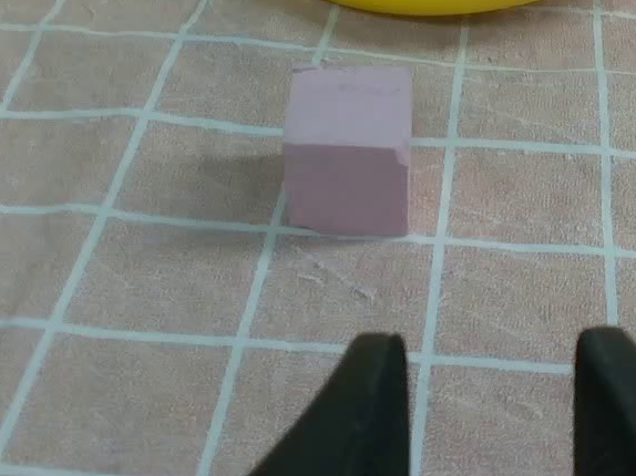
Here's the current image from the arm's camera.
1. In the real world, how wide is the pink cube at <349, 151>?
Looks like 34 millimeters.
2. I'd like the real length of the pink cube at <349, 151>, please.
48 millimeters or so.
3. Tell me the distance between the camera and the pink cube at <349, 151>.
264 millimeters.
